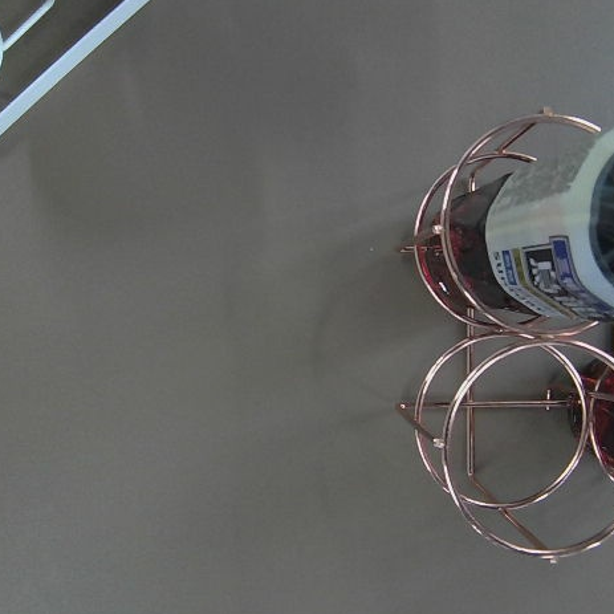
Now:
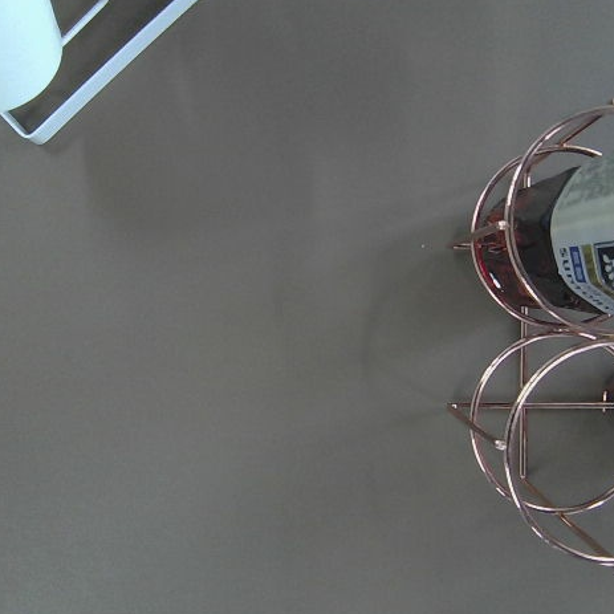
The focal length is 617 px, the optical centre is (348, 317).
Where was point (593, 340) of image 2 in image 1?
[530, 340]
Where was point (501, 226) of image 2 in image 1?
[437, 230]
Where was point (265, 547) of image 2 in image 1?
[216, 548]
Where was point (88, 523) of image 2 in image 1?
[35, 528]
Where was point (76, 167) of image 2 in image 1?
[21, 169]
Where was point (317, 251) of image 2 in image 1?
[267, 254]
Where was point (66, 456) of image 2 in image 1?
[13, 461]
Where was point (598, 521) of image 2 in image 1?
[543, 518]
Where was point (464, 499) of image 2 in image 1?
[413, 497]
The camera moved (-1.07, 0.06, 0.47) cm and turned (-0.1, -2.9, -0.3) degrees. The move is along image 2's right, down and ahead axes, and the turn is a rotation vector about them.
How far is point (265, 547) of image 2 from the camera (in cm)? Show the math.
Same point in image 1: (216, 548)
Lens distortion: small
With the camera's turn undone = (216, 548) rotated by (0.1, 2.9, 0.3) degrees = (247, 544)
Disparity in x = 247 - 265 = -18 px
Pixels from centre = 247 - 348 = -101 px
Depth = (focal length * move right - pixels from centre * move ahead) / disparity = (617 * (-1.07) - (-101) * 0.47) / (-18) = (-660.19 - (-47.47)) / (-18) = -612.72 / (-18) = 34.0 cm
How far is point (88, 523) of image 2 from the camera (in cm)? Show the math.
Same point in image 1: (35, 528)
Lens distortion: small
With the camera's turn undone = (35, 528) rotated by (0.1, 2.9, 0.3) degrees = (72, 520)
Disparity in x = 72 - 88 = -16 px
Pixels from centre = 72 - 348 = -276 px
Depth = (focal length * move right - pixels from centre * move ahead) / disparity = (617 * (-1.07) - (-276) * 0.47) / (-16) = (-660.19 - (-129.72)) / (-16) = -530.47 / (-16) = 33.2 cm
